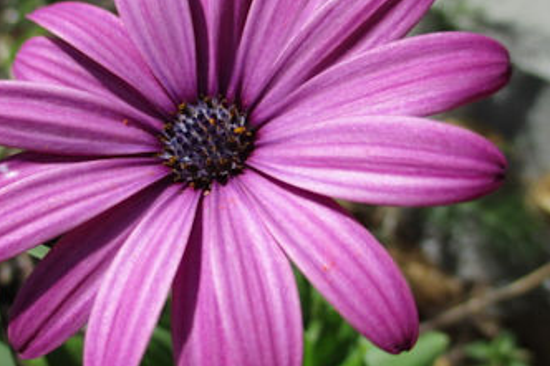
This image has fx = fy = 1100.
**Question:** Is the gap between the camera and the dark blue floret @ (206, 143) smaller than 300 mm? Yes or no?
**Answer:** yes

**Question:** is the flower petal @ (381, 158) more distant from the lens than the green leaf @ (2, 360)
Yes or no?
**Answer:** no

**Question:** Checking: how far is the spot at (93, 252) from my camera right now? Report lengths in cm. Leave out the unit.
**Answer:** 11.6

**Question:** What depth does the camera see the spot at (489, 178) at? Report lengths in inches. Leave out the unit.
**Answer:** 4.2

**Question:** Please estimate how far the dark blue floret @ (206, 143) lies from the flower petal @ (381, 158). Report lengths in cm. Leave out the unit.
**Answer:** 2.6

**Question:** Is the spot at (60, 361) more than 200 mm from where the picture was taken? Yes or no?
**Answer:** no

